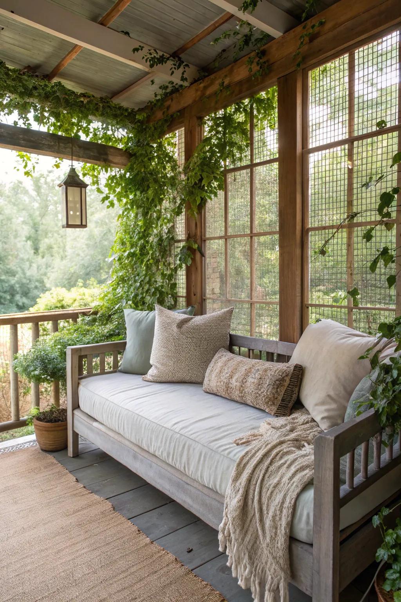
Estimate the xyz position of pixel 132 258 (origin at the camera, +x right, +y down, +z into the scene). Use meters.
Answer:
(-0.62, -0.38, 3.80)

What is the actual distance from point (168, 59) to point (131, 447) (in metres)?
2.61

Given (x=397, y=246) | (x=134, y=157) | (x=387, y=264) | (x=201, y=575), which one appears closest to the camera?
(x=387, y=264)

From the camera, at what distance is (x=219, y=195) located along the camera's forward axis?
3098mm

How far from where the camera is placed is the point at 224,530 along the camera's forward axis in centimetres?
151

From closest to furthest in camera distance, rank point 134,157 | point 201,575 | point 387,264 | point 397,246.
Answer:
point 387,264 → point 201,575 → point 397,246 → point 134,157

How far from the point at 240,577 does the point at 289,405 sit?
82 cm

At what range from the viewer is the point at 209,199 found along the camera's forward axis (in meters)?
3.12

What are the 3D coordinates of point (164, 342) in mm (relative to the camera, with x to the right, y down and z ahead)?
(-234, 269, 2732)

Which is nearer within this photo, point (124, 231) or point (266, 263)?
point (266, 263)

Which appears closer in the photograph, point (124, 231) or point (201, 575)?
point (201, 575)

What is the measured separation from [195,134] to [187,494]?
8.34ft

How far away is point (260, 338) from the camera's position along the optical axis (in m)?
2.72

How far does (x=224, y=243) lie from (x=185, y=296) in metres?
0.60

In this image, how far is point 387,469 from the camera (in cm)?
148

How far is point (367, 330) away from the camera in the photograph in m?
2.22

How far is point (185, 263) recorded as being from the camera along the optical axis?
3.26 metres

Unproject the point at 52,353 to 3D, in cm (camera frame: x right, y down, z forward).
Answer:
(-110, 39, 312)

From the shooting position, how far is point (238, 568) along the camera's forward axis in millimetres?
1448

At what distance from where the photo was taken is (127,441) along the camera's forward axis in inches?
90.4

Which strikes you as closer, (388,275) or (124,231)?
(388,275)

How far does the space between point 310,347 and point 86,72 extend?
8.84 ft

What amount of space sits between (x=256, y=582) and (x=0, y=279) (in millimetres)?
10047
